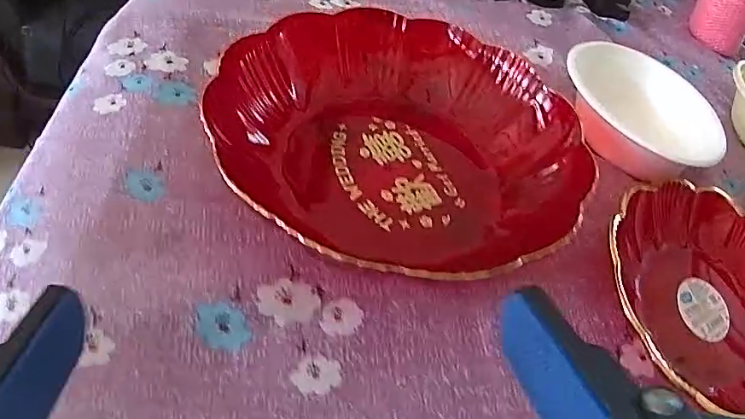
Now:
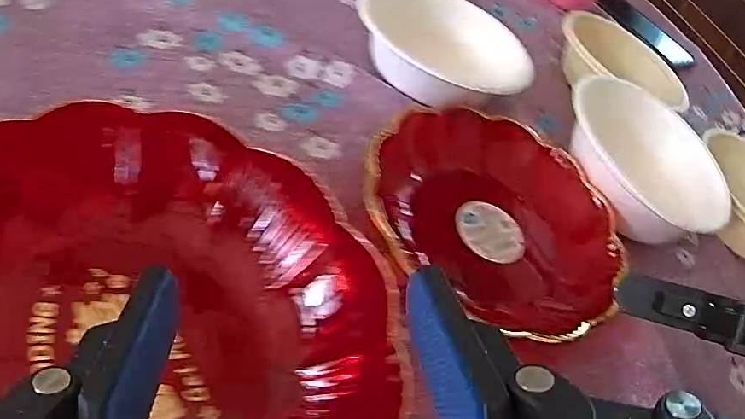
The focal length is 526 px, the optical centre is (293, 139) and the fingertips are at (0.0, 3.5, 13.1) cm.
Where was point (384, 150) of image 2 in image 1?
[618, 234]
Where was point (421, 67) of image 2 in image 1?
[635, 140]
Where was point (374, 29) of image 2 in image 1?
[587, 99]
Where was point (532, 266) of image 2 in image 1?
[740, 342]
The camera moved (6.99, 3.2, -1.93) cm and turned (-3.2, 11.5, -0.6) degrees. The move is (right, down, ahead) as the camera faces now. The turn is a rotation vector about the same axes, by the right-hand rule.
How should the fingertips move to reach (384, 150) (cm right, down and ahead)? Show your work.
Same point in image 1: (618, 234)
Lens distortion: too large to triangulate
Estimated depth ≈ 28.1 cm
Right of the camera = (x - centre x) · depth / focal length = (384 - 293) · 28.1 / 526 = 4.9 cm
Down from the camera = (y - centre y) · depth / focal length = (150 - 139) · 28.1 / 526 = 0.6 cm
Offset = (right, down, depth) - fingertips = (4.9, 0.6, 28.1) - (0.0, 3.5, 13.1) = (4.9, -2.9, 15.0) cm
Would closing now pinch that exact spot? no
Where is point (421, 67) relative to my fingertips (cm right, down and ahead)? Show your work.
Same point in image 1: (635, 140)
Lens distortion: too large to triangulate
Estimated depth ≈ 31.3 cm
Right of the camera ≈ 7.8 cm
Down from the camera ≈ -4.4 cm
Offset = (right, down, depth) - fingertips = (7.8, -4.4, 31.3) - (0.0, 3.5, 13.1) = (7.8, -7.9, 18.2) cm
Would closing now pinch that exact spot? no
